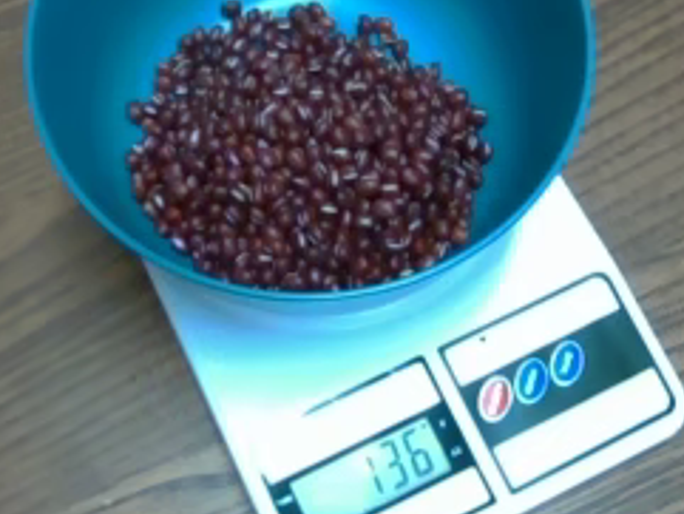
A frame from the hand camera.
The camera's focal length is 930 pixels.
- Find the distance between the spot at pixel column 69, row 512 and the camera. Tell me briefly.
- It's 32 centimetres away.
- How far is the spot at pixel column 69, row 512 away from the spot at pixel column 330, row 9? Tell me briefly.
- Straight line: 21 centimetres.
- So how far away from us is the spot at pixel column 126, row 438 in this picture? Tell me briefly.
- I'd say 33 centimetres.
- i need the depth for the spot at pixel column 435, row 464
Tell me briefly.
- 31 centimetres from the camera.
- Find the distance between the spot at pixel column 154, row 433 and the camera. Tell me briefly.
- Somewhere near 33 centimetres.
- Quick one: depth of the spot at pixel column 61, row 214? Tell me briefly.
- Depth: 37 centimetres.
